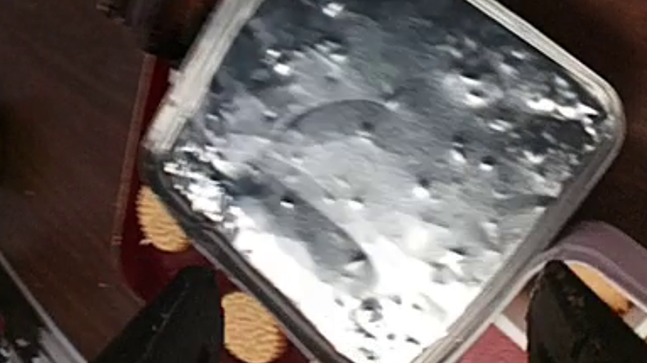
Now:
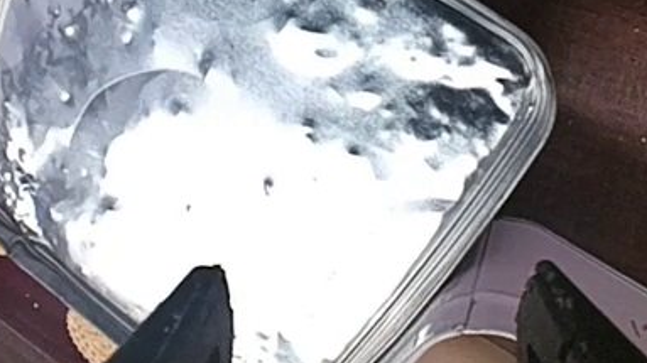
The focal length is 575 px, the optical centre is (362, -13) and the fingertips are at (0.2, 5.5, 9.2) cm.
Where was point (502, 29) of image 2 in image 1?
[593, 81]
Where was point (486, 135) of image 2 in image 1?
[579, 152]
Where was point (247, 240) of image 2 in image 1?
[399, 227]
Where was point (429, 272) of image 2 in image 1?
[531, 251]
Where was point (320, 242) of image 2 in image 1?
[455, 228]
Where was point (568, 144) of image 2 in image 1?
[634, 163]
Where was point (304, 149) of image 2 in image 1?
[454, 159]
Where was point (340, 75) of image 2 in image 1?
[485, 108]
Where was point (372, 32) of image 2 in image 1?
[509, 80]
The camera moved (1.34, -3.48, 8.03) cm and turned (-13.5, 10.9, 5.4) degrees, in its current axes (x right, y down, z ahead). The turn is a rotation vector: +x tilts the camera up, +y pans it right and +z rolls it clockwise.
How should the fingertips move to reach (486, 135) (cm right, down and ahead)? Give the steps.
Same point in image 1: (579, 152)
Lens distortion: large, but it has little effect on this depth
With the camera's turn undone = (579, 152) rotated by (13.5, -10.9, -5.4) degrees = (463, -7)
Disparity in y = -7 - 135 = -142 px
Pixels from centre = -7 - (-13) = 6 px
Depth = (focal length * move down - pixels from centre * move ahead) / disparity = (575 * (-3.48) - 6 * 8.03) / (-142) = (-2001 - 48.18) / (-142) = -2049.18 / (-142) = 14.4 cm
Right of the camera ≈ 3.2 cm
Down from the camera ≈ 3.9 cm
Offset = (right, down, depth) - fingertips = (3.2, 3.9, 14.4) - (0.2, 5.5, 9.2) = (3.0, -1.6, 5.2) cm
Between the fingers? no
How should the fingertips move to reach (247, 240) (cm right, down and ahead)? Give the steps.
Same point in image 1: (399, 227)
Lens distortion: large, but it has little effect on this depth
With the camera's turn undone = (399, 227) rotated by (13.5, -10.9, -5.4) degrees = (305, 81)
Disparity in y = 81 - 240 = -159 px
Pixels from centre = 81 - (-13) = 94 px
Depth = (focal length * move down - pixels from centre * move ahead) / disparity = (575 * (-3.48) - 94 * 8.03) / (-159) = (-2001 - 754.82) / (-159) = -2755.82 / (-159) = 17.3 cm
Right of the camera ≈ -3.8 cm
Down from the camera ≈ 8.3 cm
Offset = (right, down, depth) - fingertips = (-3.8, 8.3, 17.3) - (0.2, 5.5, 9.2) = (-4.0, 2.8, 8.1) cm
Between the fingers? no
